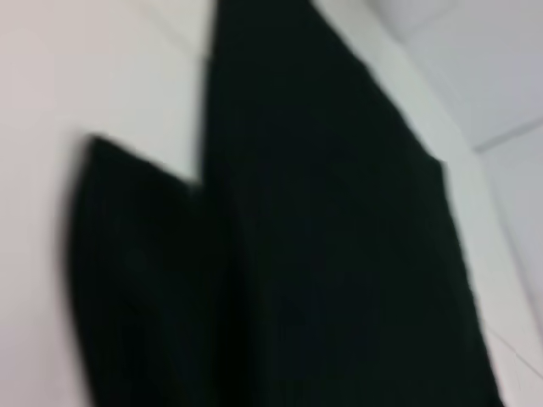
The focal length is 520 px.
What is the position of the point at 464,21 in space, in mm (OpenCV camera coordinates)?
(387, -362, 1019)

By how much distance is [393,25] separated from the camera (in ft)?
3.335

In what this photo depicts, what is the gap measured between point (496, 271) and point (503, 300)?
0.066m

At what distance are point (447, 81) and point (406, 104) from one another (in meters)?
0.273

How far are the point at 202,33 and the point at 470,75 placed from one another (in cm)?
86.2

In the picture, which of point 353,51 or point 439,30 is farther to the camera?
point 439,30

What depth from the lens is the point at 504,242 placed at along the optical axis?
1132 millimetres

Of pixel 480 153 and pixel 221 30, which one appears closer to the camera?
pixel 221 30

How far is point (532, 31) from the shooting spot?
3.415 ft

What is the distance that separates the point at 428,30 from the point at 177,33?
0.774m

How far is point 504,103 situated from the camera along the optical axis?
1.178 metres

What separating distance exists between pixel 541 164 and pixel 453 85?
26.8 cm

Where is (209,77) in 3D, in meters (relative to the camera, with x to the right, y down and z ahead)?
(-0.044, -0.100, 0.401)

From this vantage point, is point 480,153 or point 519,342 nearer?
point 519,342

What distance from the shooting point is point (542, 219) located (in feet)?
3.632

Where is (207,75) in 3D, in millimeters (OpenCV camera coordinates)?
(-45, -101, 400)

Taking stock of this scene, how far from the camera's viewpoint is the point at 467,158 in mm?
1188

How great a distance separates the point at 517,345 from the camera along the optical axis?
0.861 meters

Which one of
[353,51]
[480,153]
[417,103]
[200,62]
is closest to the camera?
[200,62]

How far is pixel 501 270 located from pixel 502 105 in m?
0.414

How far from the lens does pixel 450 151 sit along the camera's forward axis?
105.8 cm

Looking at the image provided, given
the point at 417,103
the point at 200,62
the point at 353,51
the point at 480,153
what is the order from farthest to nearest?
the point at 480,153
the point at 417,103
the point at 353,51
the point at 200,62

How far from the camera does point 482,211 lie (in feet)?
3.546
